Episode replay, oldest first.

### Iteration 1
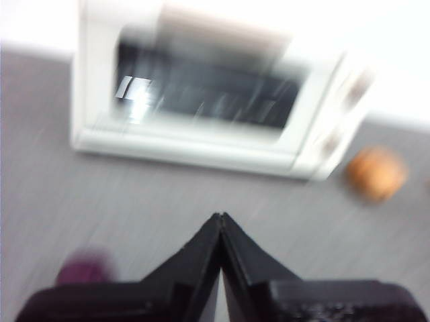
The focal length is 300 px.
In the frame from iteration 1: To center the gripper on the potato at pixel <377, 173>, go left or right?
right

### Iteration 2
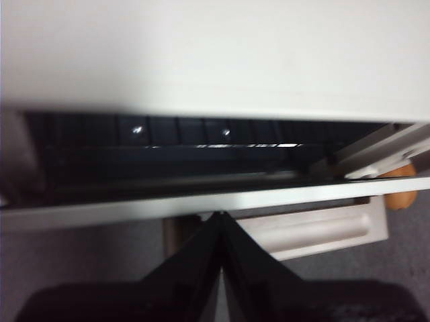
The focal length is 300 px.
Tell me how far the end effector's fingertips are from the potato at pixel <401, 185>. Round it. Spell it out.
fifteen centimetres

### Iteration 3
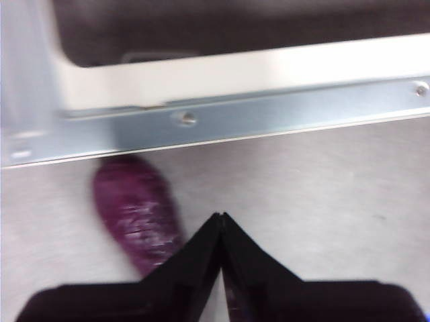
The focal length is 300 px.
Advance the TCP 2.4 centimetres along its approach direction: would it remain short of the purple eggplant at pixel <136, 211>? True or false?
true

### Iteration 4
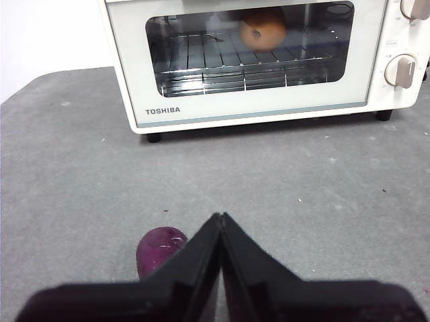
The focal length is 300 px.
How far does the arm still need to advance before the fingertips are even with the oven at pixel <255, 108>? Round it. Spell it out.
twenty-eight centimetres
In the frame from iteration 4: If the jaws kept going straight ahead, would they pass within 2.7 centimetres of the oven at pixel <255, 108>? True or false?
false
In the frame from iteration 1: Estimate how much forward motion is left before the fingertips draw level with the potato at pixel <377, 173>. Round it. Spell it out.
thirty-one centimetres
